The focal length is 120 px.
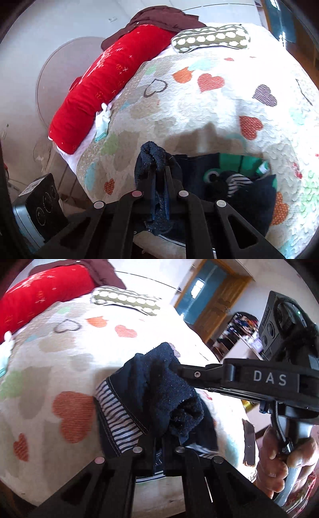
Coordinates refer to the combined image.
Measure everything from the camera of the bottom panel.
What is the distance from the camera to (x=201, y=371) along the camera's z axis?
3.81 inches

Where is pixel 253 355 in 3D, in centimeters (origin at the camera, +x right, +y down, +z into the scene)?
(129.6, -51.4, 124.1)

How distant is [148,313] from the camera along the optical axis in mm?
555

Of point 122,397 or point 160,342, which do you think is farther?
point 160,342

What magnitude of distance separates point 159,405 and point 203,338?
9.321 ft

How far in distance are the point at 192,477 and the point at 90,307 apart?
0.656 metres

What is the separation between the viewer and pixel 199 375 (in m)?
0.098

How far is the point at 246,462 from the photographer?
0.246 metres

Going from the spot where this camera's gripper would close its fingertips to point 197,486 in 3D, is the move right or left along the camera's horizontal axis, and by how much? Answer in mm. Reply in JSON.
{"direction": "right", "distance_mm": 20}

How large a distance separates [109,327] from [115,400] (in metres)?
0.320

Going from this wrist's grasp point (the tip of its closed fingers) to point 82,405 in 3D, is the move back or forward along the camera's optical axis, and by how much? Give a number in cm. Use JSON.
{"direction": "forward", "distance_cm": 4.8}

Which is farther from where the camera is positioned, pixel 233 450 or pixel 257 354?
pixel 257 354

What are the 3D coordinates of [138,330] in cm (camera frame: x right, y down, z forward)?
(-7.4, -23.0, 40.2)

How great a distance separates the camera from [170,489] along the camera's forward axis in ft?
0.512

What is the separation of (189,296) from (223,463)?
3428 millimetres

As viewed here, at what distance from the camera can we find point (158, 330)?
46.8cm

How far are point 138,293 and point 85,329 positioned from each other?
0.458m

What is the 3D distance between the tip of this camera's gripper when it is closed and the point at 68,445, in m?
0.139

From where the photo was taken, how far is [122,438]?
0.441 ft

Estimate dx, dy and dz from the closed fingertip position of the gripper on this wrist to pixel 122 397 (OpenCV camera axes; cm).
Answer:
(-4.2, -3.0, 0.8)

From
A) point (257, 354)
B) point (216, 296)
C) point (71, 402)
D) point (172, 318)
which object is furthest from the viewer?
point (216, 296)

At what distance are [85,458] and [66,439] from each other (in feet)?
0.130

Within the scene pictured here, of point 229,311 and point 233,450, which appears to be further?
point 229,311

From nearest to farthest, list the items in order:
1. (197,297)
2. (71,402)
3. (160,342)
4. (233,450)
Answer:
(71,402) < (233,450) < (160,342) < (197,297)

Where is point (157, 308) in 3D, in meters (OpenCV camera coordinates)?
(-0.005, -0.448, 0.536)

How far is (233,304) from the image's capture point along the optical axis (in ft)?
5.236

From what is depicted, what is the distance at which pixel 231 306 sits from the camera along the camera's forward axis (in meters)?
1.665
